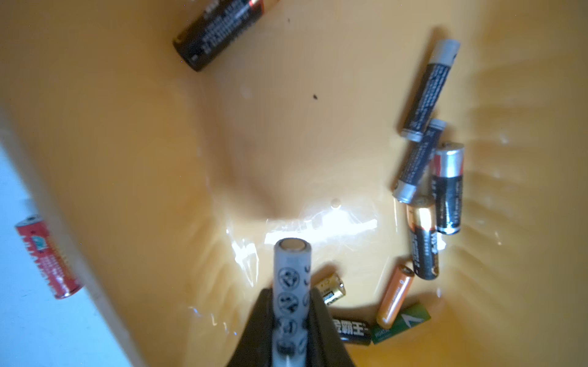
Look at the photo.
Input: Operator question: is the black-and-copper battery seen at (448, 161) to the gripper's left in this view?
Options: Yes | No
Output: No
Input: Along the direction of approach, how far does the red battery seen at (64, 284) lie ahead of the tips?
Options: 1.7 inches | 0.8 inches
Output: 0.8 inches
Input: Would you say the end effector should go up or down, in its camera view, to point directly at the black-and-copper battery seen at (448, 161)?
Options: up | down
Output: up
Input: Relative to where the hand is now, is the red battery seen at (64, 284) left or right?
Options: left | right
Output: left
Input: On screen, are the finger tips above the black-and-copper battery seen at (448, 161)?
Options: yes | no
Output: no
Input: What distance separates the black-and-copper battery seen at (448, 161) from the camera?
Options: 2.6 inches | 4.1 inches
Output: 4.1 inches
